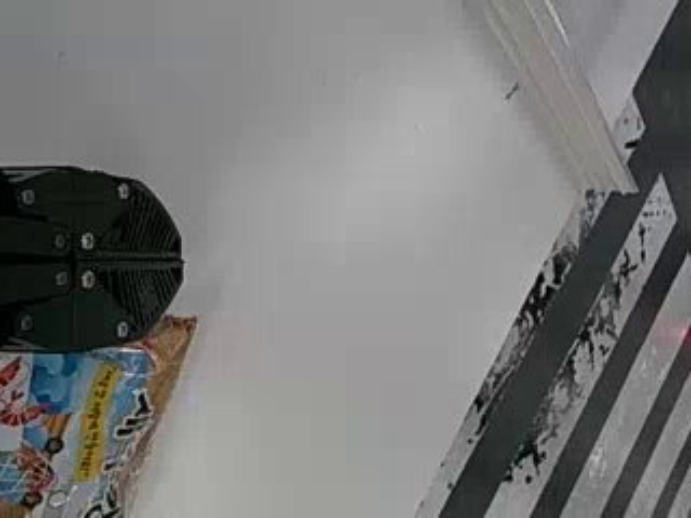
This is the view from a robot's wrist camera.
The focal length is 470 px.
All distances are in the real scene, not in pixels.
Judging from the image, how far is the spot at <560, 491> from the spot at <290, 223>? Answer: 2.699 meters
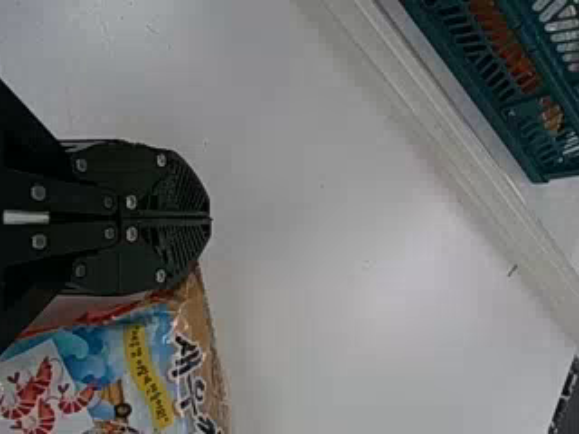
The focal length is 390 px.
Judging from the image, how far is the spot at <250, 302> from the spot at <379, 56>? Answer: 0.185 meters
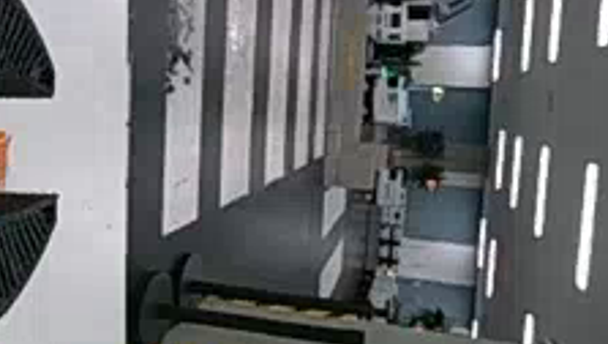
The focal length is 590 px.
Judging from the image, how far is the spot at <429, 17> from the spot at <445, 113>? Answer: 3.266 meters
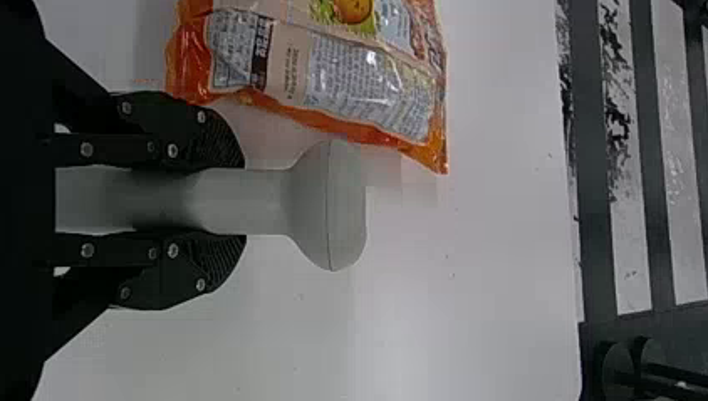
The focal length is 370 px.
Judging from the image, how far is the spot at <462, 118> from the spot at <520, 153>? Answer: 0.102 meters
